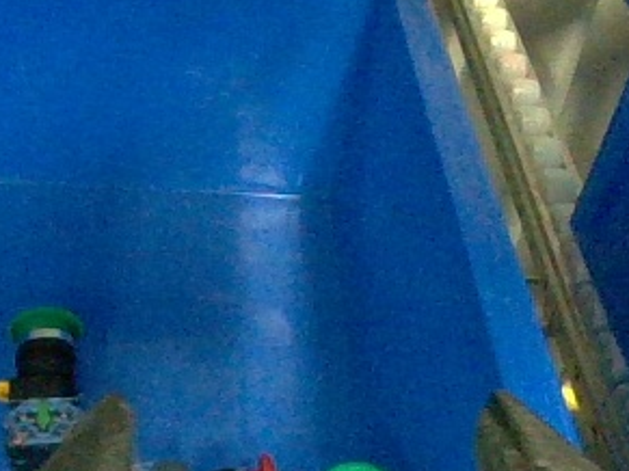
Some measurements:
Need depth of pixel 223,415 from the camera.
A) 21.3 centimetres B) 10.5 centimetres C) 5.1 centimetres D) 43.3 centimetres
D
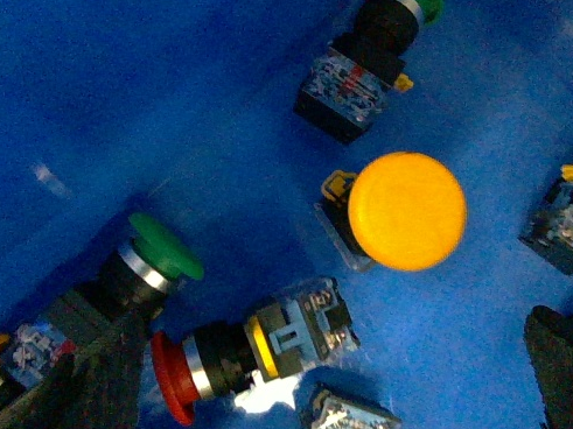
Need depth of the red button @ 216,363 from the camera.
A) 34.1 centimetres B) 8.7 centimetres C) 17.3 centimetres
C
